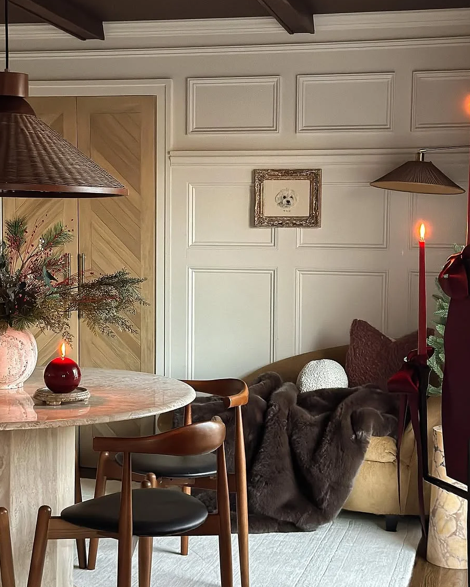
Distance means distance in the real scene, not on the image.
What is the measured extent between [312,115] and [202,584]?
9.26ft

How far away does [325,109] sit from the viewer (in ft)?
15.9

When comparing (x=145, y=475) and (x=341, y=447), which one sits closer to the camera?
(x=145, y=475)

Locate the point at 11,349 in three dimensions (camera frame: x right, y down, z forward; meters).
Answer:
(-0.79, 0.20, 2.89)

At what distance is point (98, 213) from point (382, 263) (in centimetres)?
182

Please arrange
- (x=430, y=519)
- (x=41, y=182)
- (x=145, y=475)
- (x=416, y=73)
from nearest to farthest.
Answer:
(x=41, y=182), (x=145, y=475), (x=430, y=519), (x=416, y=73)

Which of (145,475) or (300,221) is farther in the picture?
(300,221)

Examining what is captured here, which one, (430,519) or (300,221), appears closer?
(430,519)

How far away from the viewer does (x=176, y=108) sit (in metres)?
5.06

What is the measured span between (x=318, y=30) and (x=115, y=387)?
2.78 m

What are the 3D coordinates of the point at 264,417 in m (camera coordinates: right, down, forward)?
(0.15, 0.63, 4.14)

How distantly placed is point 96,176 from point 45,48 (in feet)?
9.83

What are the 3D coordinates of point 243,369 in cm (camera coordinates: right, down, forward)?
(5, 47, 507)

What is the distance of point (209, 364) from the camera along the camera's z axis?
5.12 meters

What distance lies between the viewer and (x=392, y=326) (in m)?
4.84

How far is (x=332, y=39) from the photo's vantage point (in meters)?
4.81

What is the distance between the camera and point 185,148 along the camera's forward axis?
506 centimetres

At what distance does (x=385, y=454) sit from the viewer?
3981mm

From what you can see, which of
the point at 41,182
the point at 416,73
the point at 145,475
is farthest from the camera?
the point at 416,73

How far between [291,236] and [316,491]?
167 centimetres

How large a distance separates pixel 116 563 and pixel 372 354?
1.82 meters

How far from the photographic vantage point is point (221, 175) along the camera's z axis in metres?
5.01

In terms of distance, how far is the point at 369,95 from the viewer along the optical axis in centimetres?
479
